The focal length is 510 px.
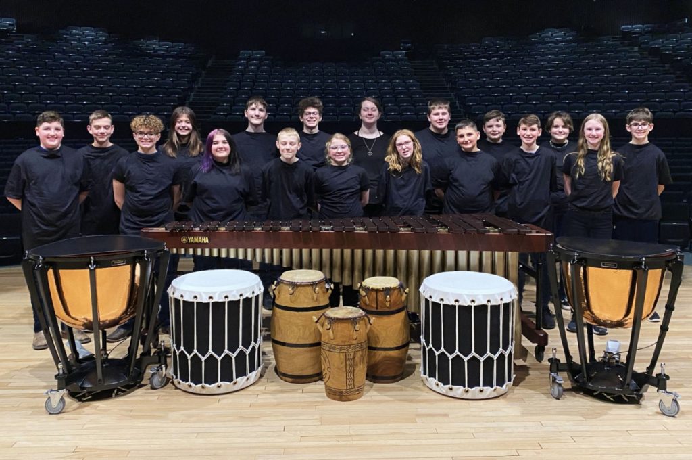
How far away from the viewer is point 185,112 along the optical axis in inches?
156

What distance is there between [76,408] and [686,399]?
119 inches

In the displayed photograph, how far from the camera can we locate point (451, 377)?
2.61m

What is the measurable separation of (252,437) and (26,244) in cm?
220

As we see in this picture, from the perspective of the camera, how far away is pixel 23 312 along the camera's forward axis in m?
4.16

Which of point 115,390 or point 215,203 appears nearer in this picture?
point 115,390

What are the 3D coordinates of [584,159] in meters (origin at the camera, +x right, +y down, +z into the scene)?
(1.74, -0.51, 3.73)

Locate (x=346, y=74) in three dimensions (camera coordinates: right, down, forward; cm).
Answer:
(1, -393, 1296)

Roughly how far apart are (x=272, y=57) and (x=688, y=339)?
13308 mm

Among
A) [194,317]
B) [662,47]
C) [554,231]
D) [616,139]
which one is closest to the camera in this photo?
[194,317]

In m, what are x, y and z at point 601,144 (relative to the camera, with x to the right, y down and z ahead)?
(1.83, -0.61, 3.68)

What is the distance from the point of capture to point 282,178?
12.5 feet

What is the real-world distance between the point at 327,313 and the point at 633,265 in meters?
1.46

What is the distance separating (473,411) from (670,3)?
1699 cm

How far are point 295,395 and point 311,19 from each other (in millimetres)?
14197

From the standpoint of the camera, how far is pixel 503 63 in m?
13.3

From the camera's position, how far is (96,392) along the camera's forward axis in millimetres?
2654

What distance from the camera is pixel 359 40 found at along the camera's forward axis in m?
15.2

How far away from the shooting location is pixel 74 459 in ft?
6.80

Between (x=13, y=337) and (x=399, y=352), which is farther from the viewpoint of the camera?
(x=13, y=337)

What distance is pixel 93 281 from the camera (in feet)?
7.98

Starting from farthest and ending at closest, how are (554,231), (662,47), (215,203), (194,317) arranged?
(662,47) → (554,231) → (215,203) → (194,317)

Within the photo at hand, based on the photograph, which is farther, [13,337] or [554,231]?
[554,231]
